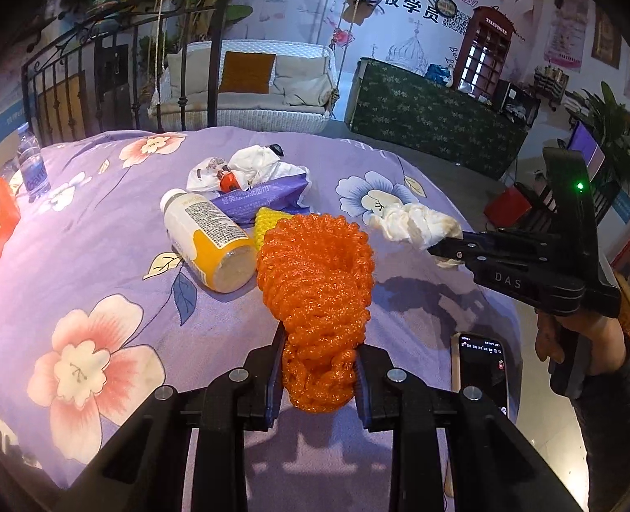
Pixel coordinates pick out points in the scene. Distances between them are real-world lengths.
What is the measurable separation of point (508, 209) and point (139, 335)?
1.90m

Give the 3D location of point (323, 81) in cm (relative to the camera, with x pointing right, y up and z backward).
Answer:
(4.5, 105.7, -126.7)

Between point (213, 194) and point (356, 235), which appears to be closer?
point (356, 235)

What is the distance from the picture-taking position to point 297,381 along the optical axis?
0.09 meters

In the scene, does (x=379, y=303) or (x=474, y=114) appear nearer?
(x=379, y=303)

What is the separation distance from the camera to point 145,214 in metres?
0.28

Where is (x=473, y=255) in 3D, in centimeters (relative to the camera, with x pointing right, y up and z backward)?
(12.0, 0.2, -16.6)

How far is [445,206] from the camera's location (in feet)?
1.25

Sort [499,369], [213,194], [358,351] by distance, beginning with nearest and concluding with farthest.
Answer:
1. [358,351]
2. [499,369]
3. [213,194]

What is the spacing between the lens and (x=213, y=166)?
306 mm

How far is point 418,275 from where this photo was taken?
0.27 meters

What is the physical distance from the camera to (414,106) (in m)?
1.81

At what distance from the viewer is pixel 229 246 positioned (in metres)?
0.20

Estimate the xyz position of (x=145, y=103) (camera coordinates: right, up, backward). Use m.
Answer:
(-1.024, 0.934, -1.065)

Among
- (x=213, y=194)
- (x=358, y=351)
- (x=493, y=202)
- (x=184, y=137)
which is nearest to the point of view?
(x=358, y=351)

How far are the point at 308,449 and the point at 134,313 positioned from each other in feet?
0.62

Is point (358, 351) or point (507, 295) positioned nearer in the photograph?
point (358, 351)

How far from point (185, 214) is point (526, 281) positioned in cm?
27.7

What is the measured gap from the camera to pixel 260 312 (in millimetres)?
214

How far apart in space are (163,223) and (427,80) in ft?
7.58

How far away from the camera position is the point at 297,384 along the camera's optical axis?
3.51 inches

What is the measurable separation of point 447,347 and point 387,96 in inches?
86.23

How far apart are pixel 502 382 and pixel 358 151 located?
432mm
